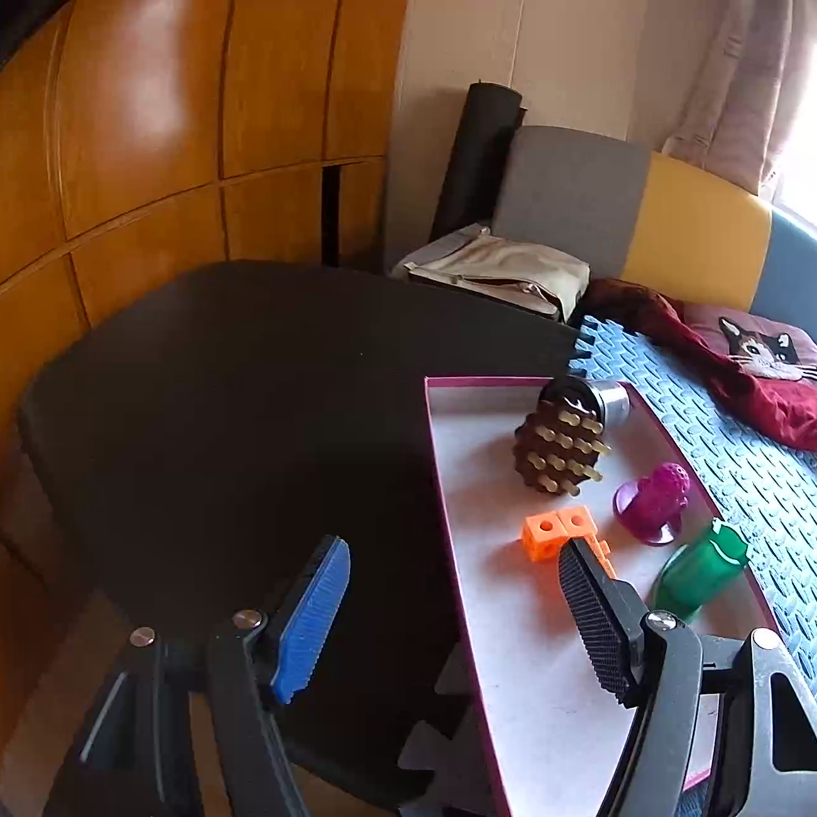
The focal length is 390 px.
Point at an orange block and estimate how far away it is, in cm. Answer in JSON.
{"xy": [544, 534], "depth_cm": 20.6}
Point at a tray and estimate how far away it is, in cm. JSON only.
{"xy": [555, 730], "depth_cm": 14.4}
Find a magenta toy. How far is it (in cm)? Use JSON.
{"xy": [649, 503], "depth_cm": 23.2}
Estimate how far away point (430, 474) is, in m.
0.27
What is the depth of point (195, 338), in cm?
39.3
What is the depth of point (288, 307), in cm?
45.7
